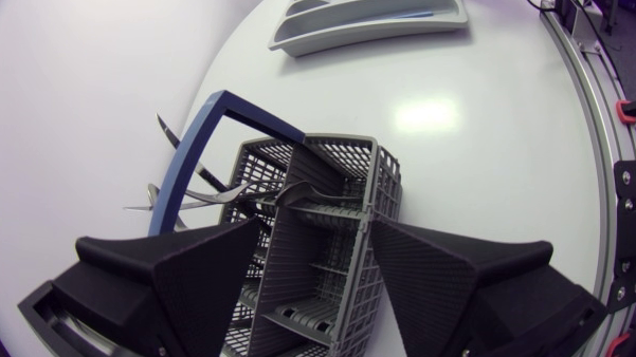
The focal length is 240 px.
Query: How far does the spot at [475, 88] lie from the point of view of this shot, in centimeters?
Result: Roughly 24.5 centimeters.
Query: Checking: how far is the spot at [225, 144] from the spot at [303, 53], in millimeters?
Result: Close to 243 millimeters.
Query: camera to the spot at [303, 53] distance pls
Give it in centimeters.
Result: Around 42.0 centimeters.
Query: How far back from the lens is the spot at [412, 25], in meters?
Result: The depth is 0.281 meters.
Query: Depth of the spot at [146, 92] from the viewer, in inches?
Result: I'd estimate 20.4 inches.
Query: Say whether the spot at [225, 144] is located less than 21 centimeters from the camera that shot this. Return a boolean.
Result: false
